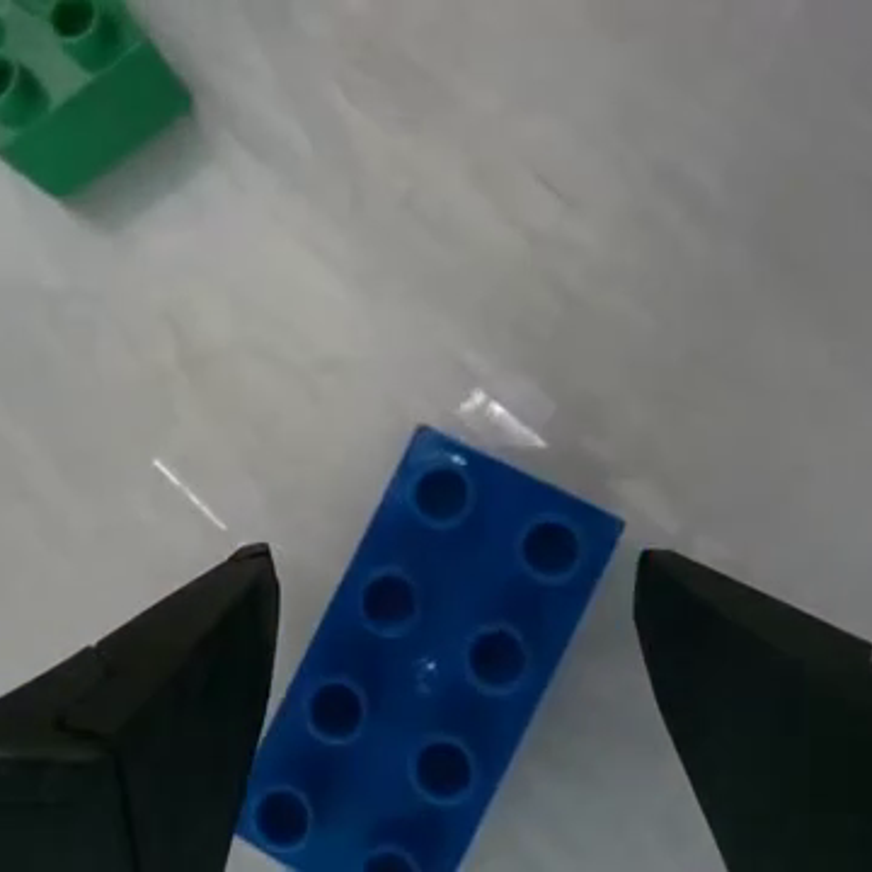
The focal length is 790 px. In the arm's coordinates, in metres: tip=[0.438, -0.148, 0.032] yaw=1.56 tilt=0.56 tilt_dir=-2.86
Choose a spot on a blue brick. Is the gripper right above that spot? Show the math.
Blue brick: pixel (432, 655)
Where the gripper would land: (462, 579)
Gap right in the picture ≈ -0.004 m
Gap up in the picture ≈ -0.010 m
Picture right, in the arm's axes = (cos(yaw), sin(yaw)) = (cos(1.56), sin(1.56)) = (0.011, 1.000)
Picture up, in the arm's axes = (-sin(yaw), cos(yaw)) = (-1.000, 0.011)
Move = gap right × picture right + gap up × picture up = -0.004 × (0.011, 1.000) + (-0.010) × (-1.000, 0.011) = (0.010, -0.004) m
Target = tip + move = (0.438, -0.148) + (0.010, -0.004) = (0.448, -0.152) m
Length of the move = √(0.010² + (-0.004)²) = 0.011 m
Lined up (within 0.02 m)? 0.011 < 0.02, so yes
